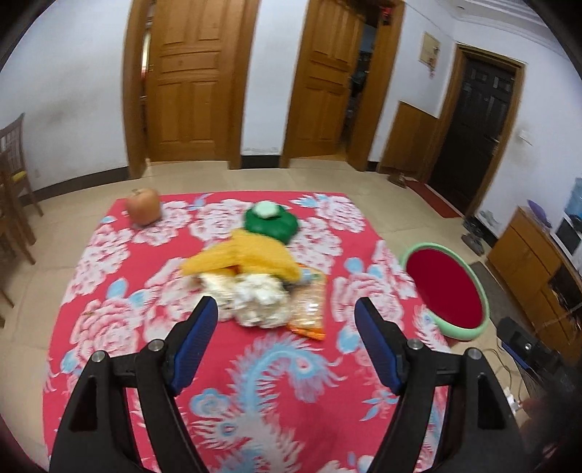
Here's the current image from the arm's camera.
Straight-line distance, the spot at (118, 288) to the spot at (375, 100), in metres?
2.386
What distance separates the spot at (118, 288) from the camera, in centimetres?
23.9
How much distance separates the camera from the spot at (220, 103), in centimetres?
157.3
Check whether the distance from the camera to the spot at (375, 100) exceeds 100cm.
yes
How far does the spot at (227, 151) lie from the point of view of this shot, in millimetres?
1837
